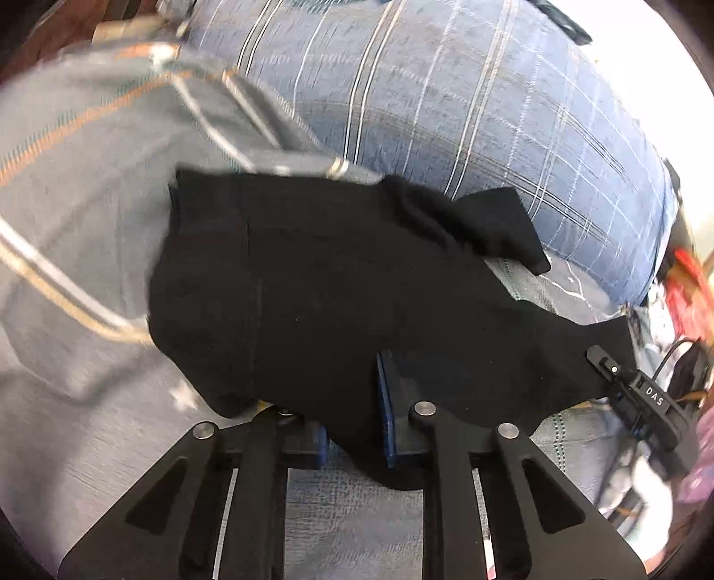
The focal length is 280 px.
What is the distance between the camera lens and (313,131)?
29.6 cm

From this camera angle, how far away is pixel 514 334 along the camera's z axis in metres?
0.18

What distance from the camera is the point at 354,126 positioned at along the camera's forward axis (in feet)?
0.97

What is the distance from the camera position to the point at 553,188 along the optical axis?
0.35 m

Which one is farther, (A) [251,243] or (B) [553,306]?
(B) [553,306]

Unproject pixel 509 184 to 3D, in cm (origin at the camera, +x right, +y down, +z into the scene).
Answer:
(23.6, -16.6, 34.8)

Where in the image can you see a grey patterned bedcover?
[72, 232]

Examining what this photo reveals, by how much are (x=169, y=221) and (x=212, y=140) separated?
10.3cm

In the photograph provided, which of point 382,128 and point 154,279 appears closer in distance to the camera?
point 154,279

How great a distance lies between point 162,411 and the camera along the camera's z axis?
9.8 cm

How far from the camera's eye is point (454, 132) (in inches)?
11.97

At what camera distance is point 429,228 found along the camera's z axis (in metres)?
0.24

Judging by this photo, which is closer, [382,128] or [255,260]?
[255,260]

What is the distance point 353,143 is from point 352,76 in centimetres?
9.1

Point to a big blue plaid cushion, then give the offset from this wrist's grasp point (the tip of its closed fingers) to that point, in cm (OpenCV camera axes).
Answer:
(446, 111), offset (12.0, -27.1, 15.7)

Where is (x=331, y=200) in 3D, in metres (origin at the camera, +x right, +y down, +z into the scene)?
(-0.019, -0.079, 0.222)

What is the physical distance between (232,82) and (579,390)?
1.541 ft

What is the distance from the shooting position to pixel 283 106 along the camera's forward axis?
10.62 inches

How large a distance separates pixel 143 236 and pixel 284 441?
15.7cm
